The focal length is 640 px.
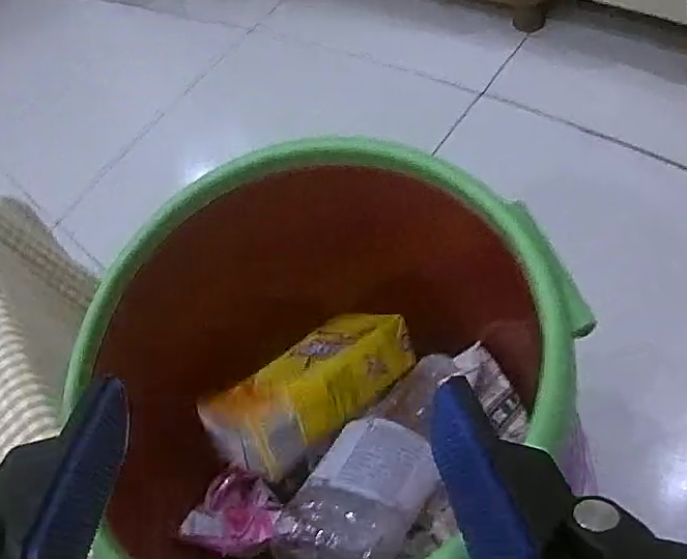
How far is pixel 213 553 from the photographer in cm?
32.9

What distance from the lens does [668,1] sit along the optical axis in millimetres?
803

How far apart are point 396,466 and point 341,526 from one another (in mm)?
44

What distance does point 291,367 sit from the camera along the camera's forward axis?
15.82 inches

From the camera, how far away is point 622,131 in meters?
0.876

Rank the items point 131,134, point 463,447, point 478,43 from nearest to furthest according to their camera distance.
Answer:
point 463,447, point 478,43, point 131,134

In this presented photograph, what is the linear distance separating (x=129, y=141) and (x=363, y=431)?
1080mm

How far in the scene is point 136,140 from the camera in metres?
1.243

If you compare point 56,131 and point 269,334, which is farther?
point 56,131

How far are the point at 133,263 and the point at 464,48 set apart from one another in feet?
2.967

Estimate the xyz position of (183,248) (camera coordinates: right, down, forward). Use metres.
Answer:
(-0.091, -0.017, 0.355)

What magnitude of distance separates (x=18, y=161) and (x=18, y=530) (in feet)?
5.022

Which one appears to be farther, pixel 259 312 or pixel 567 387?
pixel 259 312

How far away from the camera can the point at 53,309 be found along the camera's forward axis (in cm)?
50.6

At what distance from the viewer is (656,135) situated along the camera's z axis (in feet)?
2.792

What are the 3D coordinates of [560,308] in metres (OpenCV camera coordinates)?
(0.091, 0.013, 0.256)

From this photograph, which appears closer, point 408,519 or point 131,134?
point 408,519

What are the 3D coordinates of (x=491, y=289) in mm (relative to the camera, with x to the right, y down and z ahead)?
(84, 7, 353)

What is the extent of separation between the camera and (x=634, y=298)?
0.744 m

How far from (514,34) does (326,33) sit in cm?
38.8

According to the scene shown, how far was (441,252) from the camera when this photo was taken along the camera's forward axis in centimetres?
36.1

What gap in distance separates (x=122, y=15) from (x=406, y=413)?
161.6 cm

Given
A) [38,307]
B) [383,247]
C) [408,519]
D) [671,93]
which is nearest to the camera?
[408,519]
